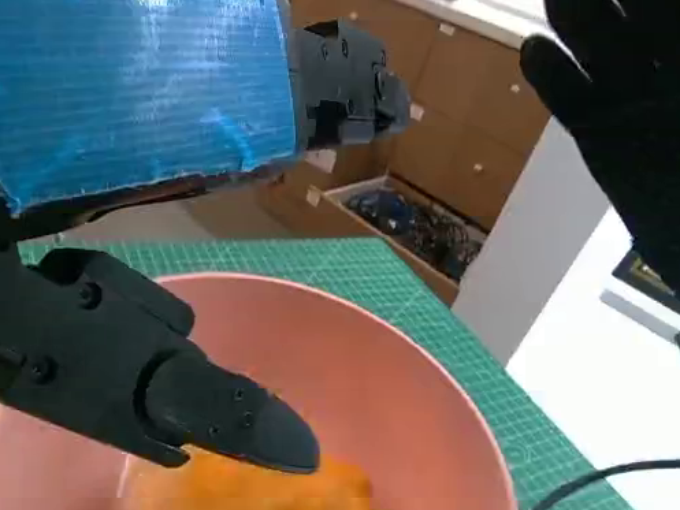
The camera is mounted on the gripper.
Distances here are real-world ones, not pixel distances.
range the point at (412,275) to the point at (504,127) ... 1.29 metres
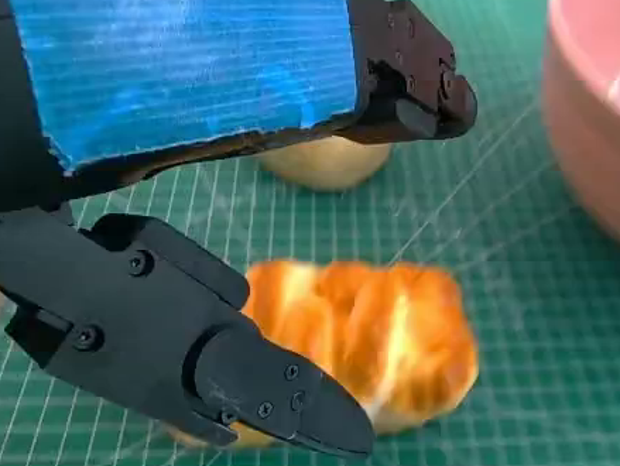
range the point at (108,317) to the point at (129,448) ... 0.14 metres
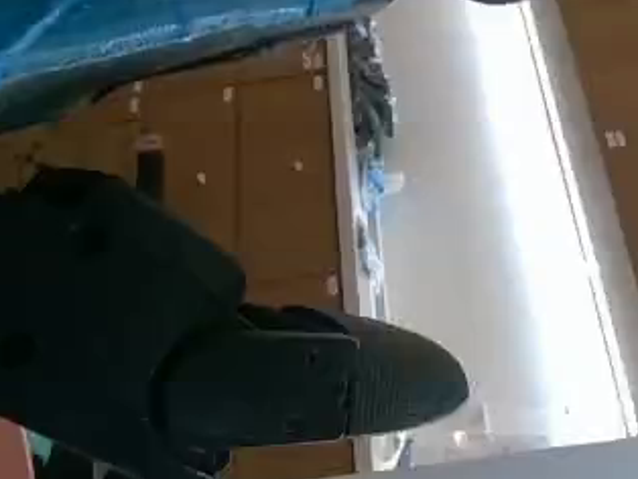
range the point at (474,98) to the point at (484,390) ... 0.93 metres
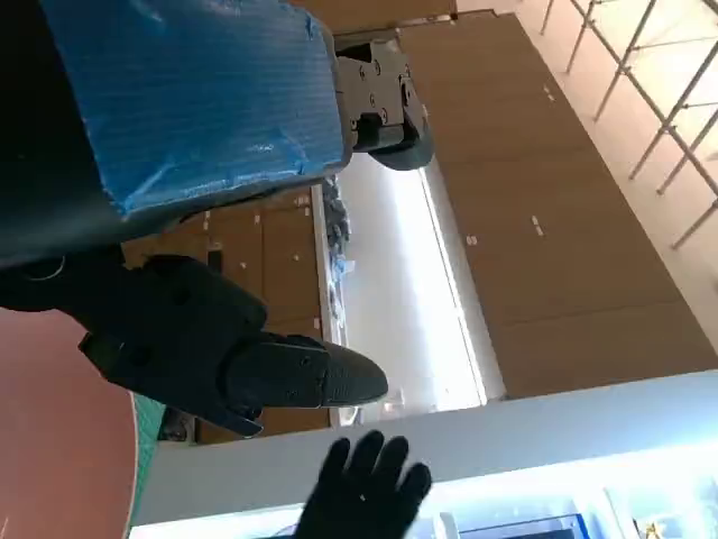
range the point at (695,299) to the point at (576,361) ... 0.84 metres
